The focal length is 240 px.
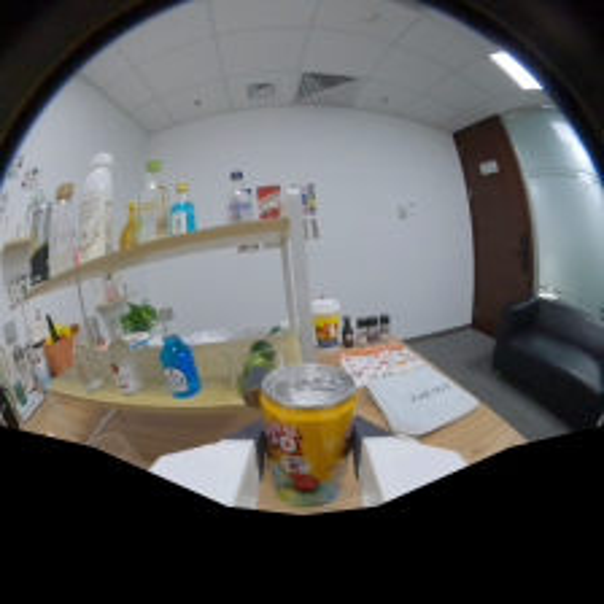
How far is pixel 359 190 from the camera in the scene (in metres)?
1.96

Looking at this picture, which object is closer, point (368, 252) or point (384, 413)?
point (384, 413)

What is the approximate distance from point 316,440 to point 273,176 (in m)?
2.12

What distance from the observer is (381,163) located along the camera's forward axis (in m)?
1.93

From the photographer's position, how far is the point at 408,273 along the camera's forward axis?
7.185 feet

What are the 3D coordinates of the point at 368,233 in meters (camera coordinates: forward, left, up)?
(2.052, -0.608, 0.651)

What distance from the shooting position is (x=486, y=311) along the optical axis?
2.17 meters

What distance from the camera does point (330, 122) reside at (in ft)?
5.86

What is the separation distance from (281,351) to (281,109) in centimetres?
244.5

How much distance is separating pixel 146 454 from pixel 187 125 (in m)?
2.58

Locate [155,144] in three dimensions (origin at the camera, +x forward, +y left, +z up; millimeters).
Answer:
(1577, 1485, 1613)

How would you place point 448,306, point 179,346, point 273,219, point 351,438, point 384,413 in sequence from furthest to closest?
point 448,306, point 384,413, point 179,346, point 273,219, point 351,438

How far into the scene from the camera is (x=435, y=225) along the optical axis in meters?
2.13

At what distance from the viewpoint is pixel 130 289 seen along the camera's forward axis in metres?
1.55

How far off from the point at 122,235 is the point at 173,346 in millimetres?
223

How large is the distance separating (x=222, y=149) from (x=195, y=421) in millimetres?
2173

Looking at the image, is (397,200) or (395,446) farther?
(397,200)

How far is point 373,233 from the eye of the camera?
2.06 meters

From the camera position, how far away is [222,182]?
1789 mm

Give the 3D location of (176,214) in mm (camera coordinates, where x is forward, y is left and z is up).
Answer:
(276, 174, 124)

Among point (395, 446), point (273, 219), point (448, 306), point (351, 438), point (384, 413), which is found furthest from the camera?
point (448, 306)

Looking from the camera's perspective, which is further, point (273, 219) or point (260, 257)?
point (260, 257)

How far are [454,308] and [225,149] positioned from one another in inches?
116.87
